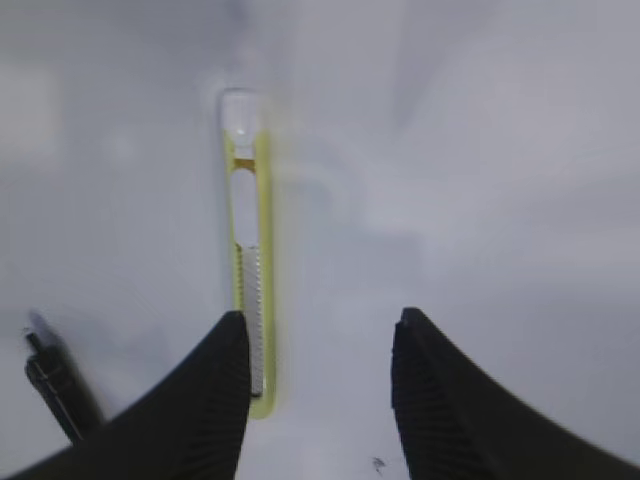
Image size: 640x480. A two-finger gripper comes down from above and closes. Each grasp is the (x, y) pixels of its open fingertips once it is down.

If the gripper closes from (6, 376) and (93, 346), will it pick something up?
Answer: Yes

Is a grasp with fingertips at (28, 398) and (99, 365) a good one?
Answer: Yes

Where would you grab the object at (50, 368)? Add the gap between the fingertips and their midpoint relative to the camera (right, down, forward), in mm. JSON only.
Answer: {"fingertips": [[25, 392], [96, 364]], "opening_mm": 37, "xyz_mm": [-109, 66, 206]}

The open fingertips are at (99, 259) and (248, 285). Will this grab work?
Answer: No

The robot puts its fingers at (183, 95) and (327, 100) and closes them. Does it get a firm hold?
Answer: No

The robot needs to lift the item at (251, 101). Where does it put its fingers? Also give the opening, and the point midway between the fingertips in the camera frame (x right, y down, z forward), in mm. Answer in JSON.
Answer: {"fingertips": [[188, 235], [318, 235]], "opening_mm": 49, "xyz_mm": [-25, 5, 180]}

